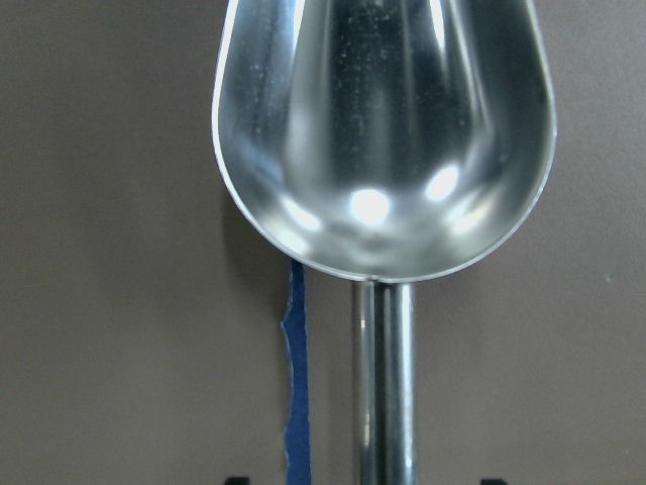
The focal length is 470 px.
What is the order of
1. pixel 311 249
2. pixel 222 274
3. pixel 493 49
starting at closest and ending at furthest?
pixel 311 249 < pixel 493 49 < pixel 222 274

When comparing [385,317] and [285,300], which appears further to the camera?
[285,300]

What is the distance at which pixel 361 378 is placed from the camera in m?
0.148

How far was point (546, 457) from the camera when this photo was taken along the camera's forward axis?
0.610ft

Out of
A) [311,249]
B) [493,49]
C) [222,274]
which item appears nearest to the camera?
[311,249]

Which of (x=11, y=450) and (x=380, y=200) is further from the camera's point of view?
(x=11, y=450)

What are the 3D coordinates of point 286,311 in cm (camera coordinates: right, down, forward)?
(-1.5, 2.7, 18.0)

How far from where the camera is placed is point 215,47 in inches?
6.80

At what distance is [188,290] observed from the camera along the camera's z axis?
0.179 m

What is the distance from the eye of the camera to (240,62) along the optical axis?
13.8cm

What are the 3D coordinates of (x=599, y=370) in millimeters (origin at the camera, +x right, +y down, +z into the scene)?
(109, 51, 184)

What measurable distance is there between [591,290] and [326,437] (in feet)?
0.389

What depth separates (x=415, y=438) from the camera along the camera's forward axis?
0.175m

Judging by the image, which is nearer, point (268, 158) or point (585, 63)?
point (268, 158)

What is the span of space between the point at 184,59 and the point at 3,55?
67 millimetres

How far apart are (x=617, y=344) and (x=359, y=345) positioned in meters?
0.112

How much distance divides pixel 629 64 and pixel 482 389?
13.6 centimetres

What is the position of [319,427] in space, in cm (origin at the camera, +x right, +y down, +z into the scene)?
(-0.2, 7.3, 18.3)

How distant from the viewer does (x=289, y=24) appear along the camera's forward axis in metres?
0.153

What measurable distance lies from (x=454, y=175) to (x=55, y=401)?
172 millimetres

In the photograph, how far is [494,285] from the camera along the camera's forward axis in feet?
0.593

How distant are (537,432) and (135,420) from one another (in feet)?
0.520

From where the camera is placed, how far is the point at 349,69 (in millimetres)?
157
